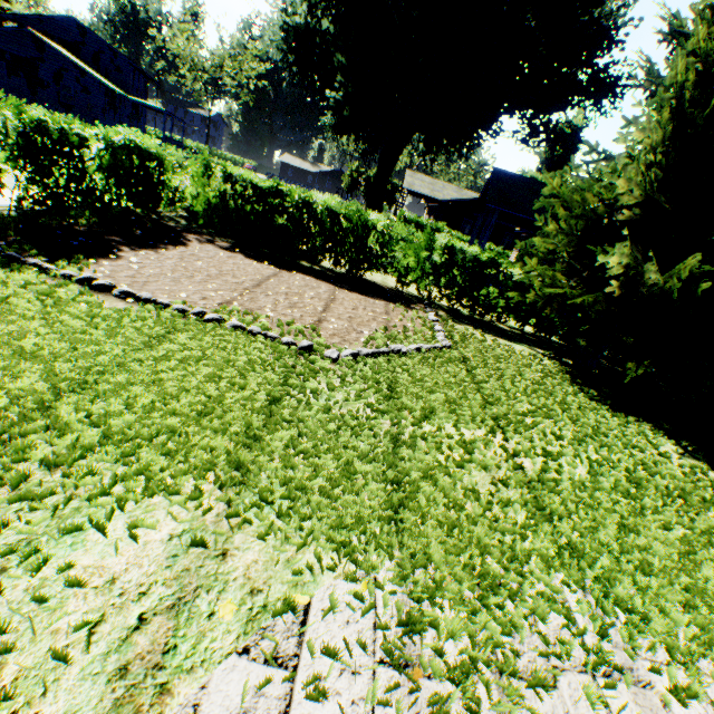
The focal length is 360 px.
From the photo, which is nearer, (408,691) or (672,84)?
(408,691)

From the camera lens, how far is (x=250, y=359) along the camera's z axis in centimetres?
418

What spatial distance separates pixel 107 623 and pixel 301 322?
4.58m

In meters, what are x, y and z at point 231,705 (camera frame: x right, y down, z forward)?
(-0.54, 1.49, 1.53)

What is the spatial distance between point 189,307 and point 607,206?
8.70 m

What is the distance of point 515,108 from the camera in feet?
84.1

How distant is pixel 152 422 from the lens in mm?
2861

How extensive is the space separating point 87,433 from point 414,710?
2.54 meters

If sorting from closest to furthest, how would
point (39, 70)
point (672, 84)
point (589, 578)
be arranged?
point (589, 578) < point (672, 84) < point (39, 70)

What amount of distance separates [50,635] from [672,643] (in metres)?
3.64

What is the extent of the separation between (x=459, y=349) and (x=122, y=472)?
5873 millimetres

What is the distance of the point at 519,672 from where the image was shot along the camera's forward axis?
6.39 feet

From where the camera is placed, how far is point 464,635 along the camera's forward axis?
6.71ft

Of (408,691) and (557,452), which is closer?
(408,691)

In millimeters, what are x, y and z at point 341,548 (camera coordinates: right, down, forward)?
(-100, 1270, 2369)

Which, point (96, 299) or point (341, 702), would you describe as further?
point (96, 299)

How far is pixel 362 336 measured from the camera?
6.15 m

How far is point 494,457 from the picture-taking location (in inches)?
152

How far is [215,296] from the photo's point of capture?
5797 mm

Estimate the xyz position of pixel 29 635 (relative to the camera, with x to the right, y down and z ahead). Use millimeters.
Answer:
(-1414, 1202, 1542)

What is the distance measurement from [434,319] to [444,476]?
5.49 meters

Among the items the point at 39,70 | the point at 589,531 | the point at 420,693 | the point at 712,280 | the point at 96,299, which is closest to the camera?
the point at 420,693

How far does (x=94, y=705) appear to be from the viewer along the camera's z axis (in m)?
1.42
